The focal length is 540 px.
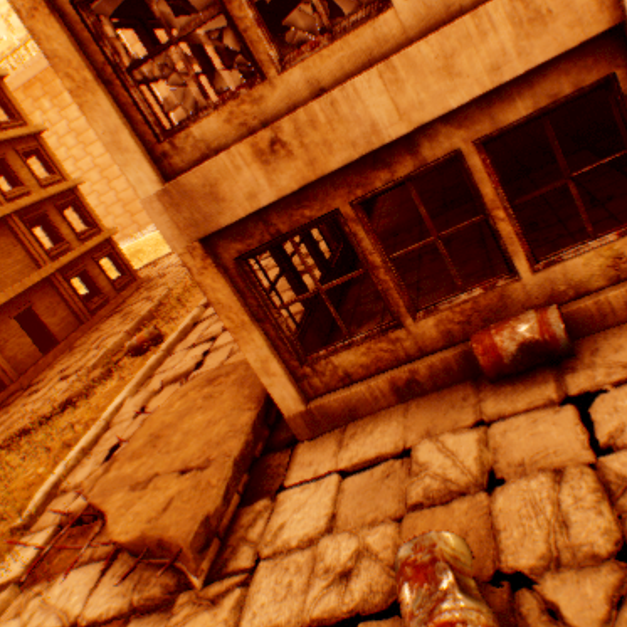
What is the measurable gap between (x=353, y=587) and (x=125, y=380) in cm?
980

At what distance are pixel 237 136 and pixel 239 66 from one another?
4.80 meters

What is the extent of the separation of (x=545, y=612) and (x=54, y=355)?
23.7 meters

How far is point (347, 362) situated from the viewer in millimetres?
6463

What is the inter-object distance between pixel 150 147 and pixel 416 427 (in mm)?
4103

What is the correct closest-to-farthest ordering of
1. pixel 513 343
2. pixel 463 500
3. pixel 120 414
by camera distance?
pixel 463 500, pixel 513 343, pixel 120 414

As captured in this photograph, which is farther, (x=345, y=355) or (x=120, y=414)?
(x=120, y=414)

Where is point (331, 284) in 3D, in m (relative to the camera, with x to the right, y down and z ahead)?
(0.23, -0.35, 6.11)

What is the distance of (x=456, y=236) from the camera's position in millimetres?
8946

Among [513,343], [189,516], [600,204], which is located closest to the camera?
[513,343]

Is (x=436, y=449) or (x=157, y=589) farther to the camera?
(x=157, y=589)

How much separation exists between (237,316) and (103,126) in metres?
2.47

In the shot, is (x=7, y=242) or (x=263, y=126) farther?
(x=7, y=242)

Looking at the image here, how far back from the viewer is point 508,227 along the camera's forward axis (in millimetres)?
5322

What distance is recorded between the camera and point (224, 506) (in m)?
6.11

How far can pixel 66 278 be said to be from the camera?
1029 inches

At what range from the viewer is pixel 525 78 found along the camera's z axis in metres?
4.63

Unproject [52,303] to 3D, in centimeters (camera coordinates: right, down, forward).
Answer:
(-1158, -61, 2512)

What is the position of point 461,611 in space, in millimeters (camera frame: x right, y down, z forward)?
(843, 1645, 3156)

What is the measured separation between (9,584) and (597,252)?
856 centimetres

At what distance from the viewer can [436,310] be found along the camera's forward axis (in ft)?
19.6

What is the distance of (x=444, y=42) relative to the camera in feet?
14.9

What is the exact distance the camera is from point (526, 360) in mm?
5351
